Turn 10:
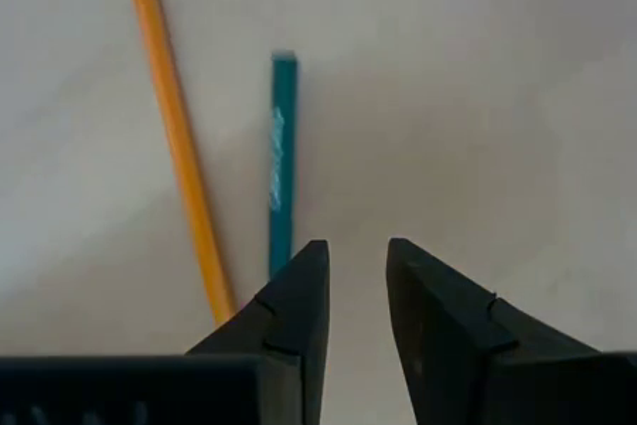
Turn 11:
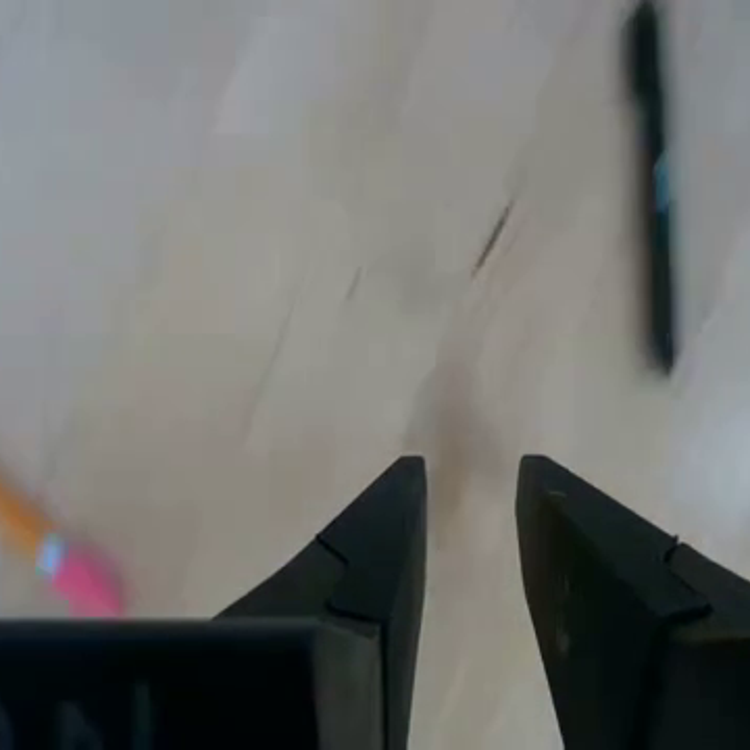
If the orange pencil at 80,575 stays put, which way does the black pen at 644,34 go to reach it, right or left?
left
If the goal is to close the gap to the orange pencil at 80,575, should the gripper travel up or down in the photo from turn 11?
down
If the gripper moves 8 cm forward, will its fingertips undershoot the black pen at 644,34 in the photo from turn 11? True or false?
true
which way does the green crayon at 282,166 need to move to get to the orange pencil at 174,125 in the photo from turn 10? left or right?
left
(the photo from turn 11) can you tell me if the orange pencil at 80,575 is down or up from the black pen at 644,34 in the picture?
down
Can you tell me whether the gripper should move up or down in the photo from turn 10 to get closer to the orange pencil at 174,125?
up
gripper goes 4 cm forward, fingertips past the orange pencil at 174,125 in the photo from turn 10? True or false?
false
